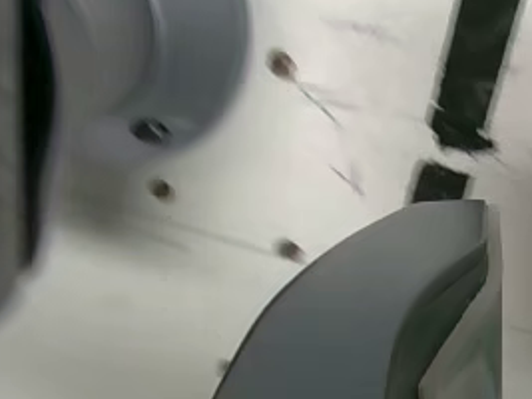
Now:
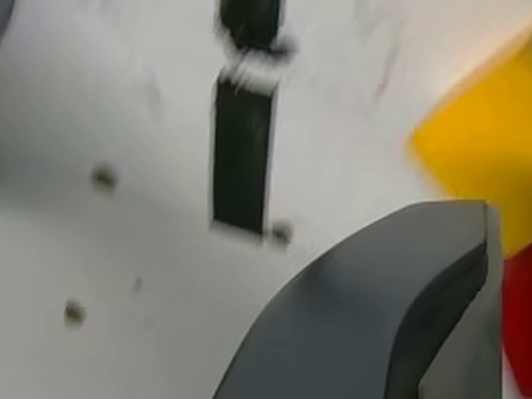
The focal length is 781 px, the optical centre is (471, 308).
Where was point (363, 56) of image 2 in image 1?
out of view
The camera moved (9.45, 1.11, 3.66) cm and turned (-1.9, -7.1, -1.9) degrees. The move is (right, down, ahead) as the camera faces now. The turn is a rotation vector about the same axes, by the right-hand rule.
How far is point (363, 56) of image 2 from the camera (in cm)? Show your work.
Same point in image 1: out of view, so can't triangulate
Depth: about 22.3 cm
